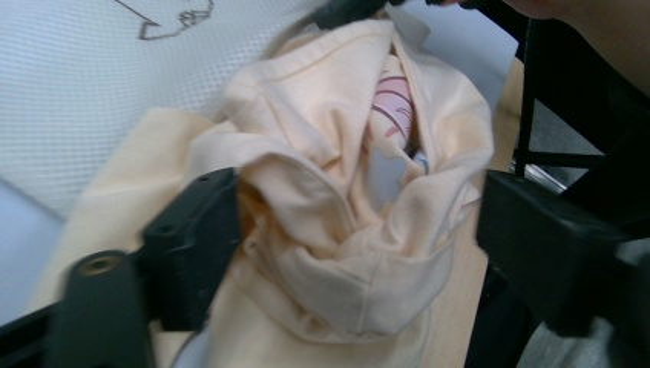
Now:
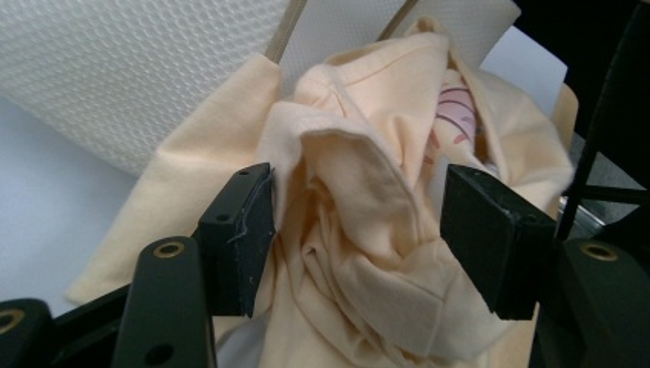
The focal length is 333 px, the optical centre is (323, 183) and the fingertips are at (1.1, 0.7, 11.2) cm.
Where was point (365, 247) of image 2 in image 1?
[301, 240]
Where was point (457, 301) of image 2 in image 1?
[381, 284]
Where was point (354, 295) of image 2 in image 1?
[295, 282]
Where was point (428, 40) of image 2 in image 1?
[369, 28]
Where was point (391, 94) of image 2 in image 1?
[330, 85]
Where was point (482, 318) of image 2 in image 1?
[403, 296]
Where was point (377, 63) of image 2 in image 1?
[318, 53]
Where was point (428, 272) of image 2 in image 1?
[356, 259]
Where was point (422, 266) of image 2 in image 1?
[351, 253]
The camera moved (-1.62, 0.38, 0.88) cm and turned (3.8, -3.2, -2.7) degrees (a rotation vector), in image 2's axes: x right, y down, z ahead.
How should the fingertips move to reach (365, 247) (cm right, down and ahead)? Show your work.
In image 1: (301, 240)
Lens distortion: small
With the camera's turn undone = (301, 240) rotated by (-3.8, 3.2, 2.7) degrees = (316, 262)
Shift in x = 316 - 365 = -49 px
Pixels from centre = 316 - 323 = -7 px
Depth = (focal length × move right - pixels from centre × move ahead) / shift = (333 × (-1.62) - (-7) × 0.88) / (-49) = (-539.46 - (-6.16)) / (-49) = -533.3 / (-49) = 10.9 cm
Right of the camera = (x - centre x) × depth / focal length = (365 - 323) × 10.9 / 333 = 1.4 cm
Down from the camera = (y - centre y) × depth / focal length = (247 - 183) × 10.9 / 333 = 2.1 cm
Offset = (right, down, depth) - fingertips = (1.4, 2.1, 10.9) - (1.1, 0.7, 11.2) = (0.3, 1.4, -0.3) cm
If I closed now, would that point be between the fingertips? maybe
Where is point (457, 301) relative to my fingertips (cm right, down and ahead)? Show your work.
In image 1: (381, 284)
Lens distortion: small
With the camera's turn undone = (381, 284) rotated by (-3.8, 3.2, 2.7) degrees = (396, 313)
Shift in x = 396 - 457 = -61 px
Pixels from centre = 396 - 323 = 73 px
Depth = (focal length × move right - pixels from centre × move ahead) / shift = (333 × (-1.62) - 73 × 0.88) / (-61) = (-539.46 - 64.24) / (-61) = -603.7 / (-61) = 9.9 cm
Right of the camera = (x - centre x) × depth / focal length = (457 - 323) × 9.9 / 333 = 4.0 cm
Down from the camera = (y - centre y) × depth / focal length = (301 - 183) × 9.9 / 333 = 3.5 cm
Offset = (right, down, depth) - fingertips = (4.0, 3.5, 9.9) - (1.1, 0.7, 11.2) = (2.9, 2.8, -1.3) cm
If I closed now, would that point be between the fingertips? no
